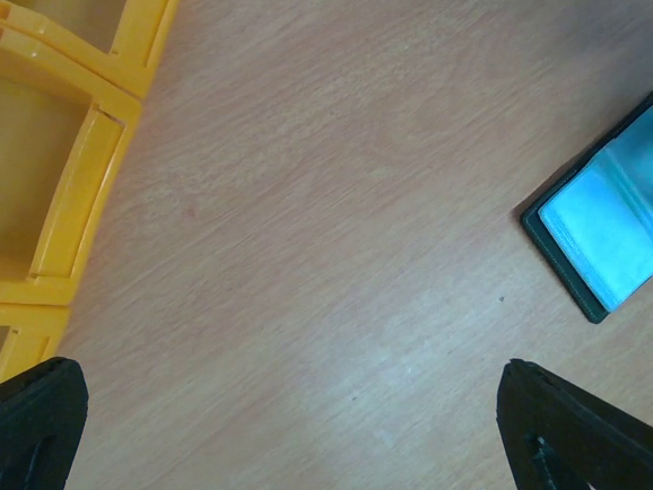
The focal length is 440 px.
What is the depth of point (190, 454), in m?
0.279
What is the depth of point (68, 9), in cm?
26.3
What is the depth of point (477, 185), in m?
0.309
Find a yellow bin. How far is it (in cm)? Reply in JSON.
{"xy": [44, 129], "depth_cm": 26.2}
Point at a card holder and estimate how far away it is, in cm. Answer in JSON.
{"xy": [589, 225], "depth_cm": 31.6}
